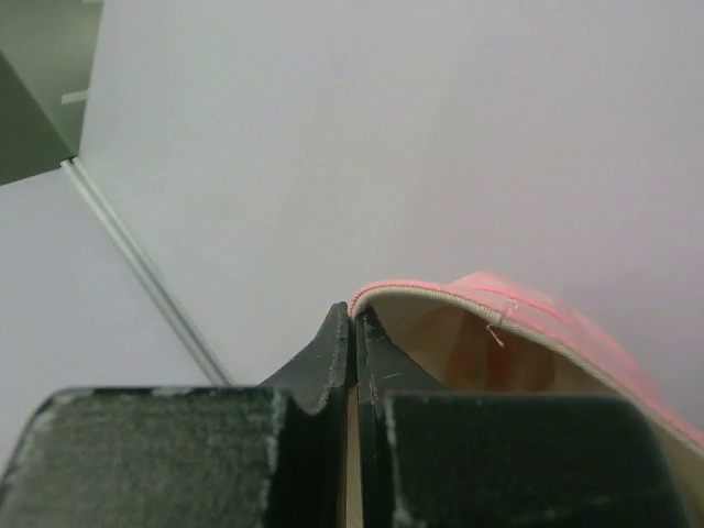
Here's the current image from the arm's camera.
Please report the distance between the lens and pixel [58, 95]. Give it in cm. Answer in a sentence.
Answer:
Relative to the camera, pixel [58, 95] sits at a depth of 94.1 centimetres.
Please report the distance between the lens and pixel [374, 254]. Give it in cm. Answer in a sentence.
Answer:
Relative to the camera, pixel [374, 254] sits at a depth of 41.2 centimetres.
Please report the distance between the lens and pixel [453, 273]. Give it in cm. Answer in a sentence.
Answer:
Relative to the camera, pixel [453, 273] sits at a depth of 36.9 centimetres.
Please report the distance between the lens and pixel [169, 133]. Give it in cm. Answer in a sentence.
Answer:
Relative to the camera, pixel [169, 133] sits at a depth of 52.7 centimetres.
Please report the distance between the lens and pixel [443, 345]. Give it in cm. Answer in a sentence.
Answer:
Relative to the camera, pixel [443, 345] sits at a depth of 17.5 centimetres.
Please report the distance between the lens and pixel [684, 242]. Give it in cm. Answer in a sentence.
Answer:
Relative to the camera, pixel [684, 242] sits at a depth of 26.0 centimetres.
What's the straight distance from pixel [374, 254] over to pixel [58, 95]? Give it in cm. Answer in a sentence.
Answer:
In the real scene, pixel [374, 254] and pixel [58, 95] are separated by 93.4 centimetres, point to point.
